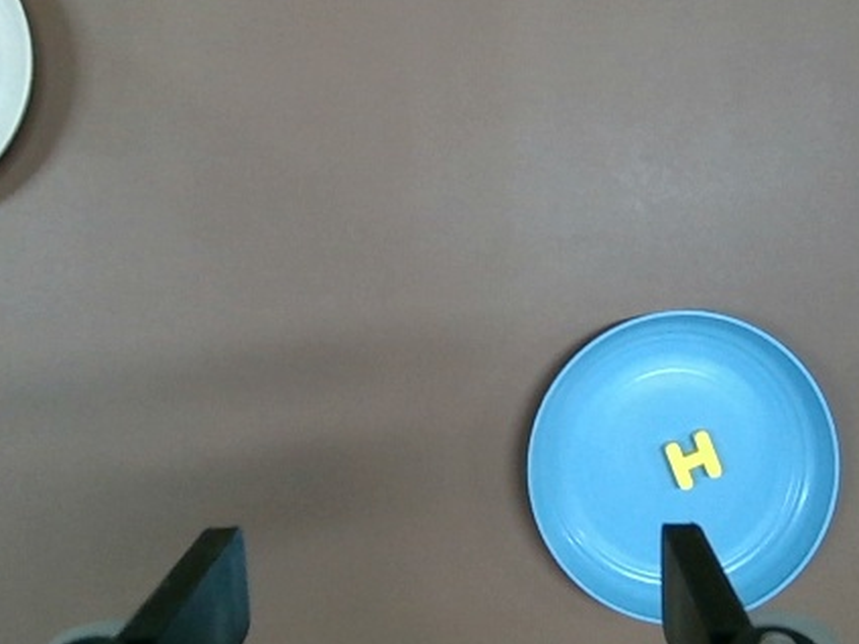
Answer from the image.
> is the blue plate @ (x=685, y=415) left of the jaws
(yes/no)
No.
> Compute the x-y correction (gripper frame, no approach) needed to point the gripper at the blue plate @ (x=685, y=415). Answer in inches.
5.1 inches to the right, then 3.3 inches down.
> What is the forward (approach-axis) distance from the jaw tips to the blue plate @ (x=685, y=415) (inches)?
13.3 inches.
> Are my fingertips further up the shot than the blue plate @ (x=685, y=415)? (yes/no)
No.
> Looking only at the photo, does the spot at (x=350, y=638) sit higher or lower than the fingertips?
Lower.
